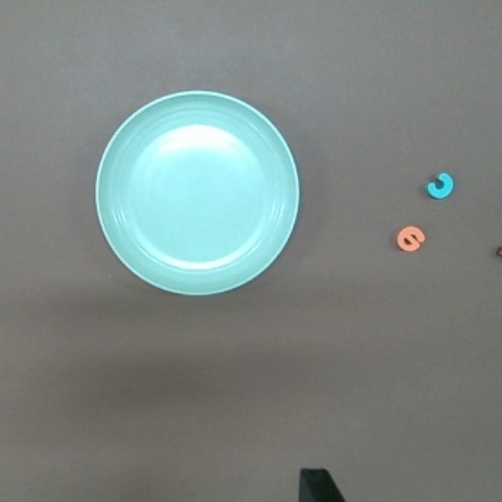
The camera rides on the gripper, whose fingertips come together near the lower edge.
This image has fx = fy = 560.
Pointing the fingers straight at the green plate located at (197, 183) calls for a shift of 3.6 cm to the right and 11.4 cm up.
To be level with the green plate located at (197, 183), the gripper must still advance 41.0 cm.
